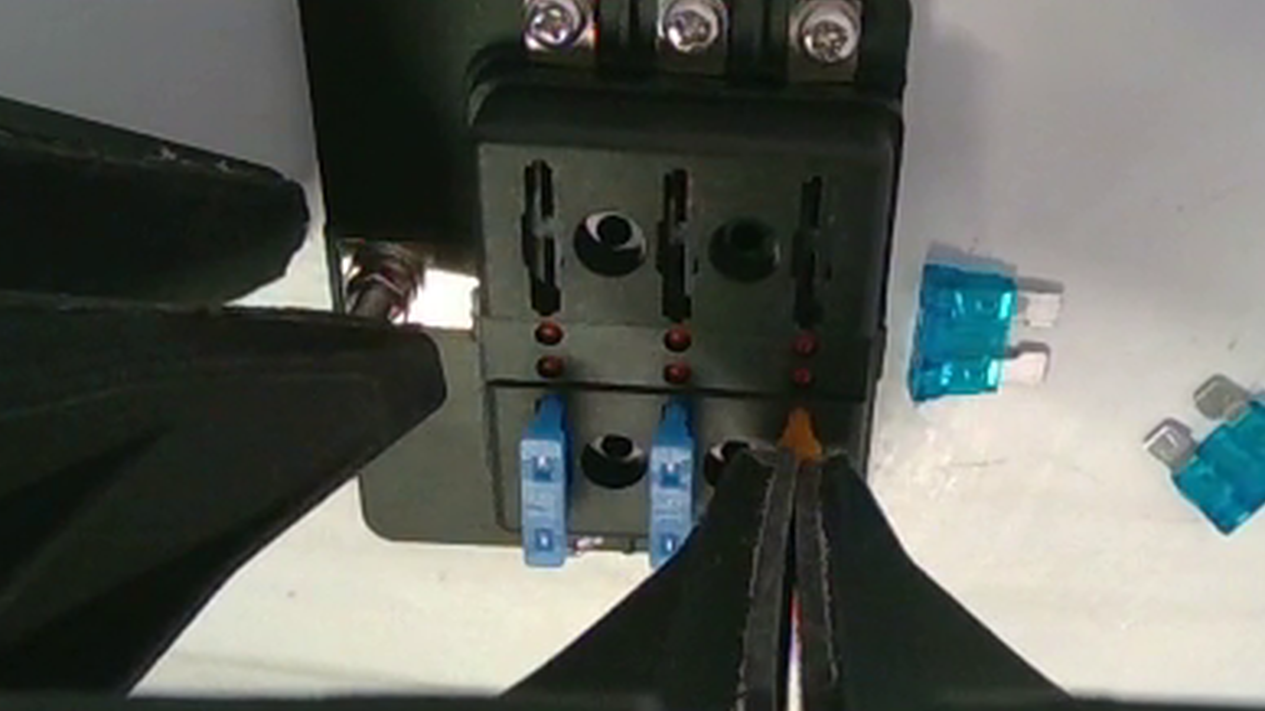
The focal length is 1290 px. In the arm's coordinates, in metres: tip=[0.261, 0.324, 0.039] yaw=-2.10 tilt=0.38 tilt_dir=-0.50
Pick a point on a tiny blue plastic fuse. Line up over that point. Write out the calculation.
Tiny blue plastic fuse: at (542, 445)
Spot straight below the gripper: (771, 445)
Error right in the picture ~ -0.026 m
Error up in the picture ~ 0.005 m
Picture right, in the arm's axes = (cos(yaw), sin(yaw)) = (cos(-2.10), sin(-2.10)) = (-0.505, -0.863)
Picture up, in the arm's axes = (-sin(yaw), cos(yaw)) = (0.863, -0.505)
Move = error right * picture right + error up * picture up = -0.026 * (-0.505, -0.863) + 0.005 * (0.863, -0.505) = (0.017, 0.020) m
Goal = tip + move = (0.261, 0.324) + (0.017, 0.020) = (0.278, 0.344) m
Distance to move = sqrt(0.017**2 + 0.020**2) = 0.026 m
Already lined up (within 0.02 m)? 0.026 >= 0.02, so no
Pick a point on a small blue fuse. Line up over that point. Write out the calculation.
Small blue fuse: at (963, 350)
Spot straight below the gripper: (771, 445)
Error right in the picture ~ 0.024 m
Error up in the picture ~ 0.002 m
Picture right, in the arm's axes = (cos(yaw), sin(yaw)) = (cos(-2.10), sin(-2.10)) = (-0.505, -0.863)
Picture up, in the arm's axes = (-sin(yaw), cos(yaw)) = (0.863, -0.505)
Move = error right * picture right + error up * picture up = 0.024 * (-0.505, -0.863) + 0.002 * (0.863, -0.505) = (-0.010, -0.022) m
Goal = tip + move = (0.261, 0.324) + (-0.010, -0.022) = (0.251, 0.302) m
Distance to move = sqrt((-0.010)**2 + (-0.022)**2) = 0.024 m
Already lined up (within 0.02 m)? 0.024 >= 0.02, so no
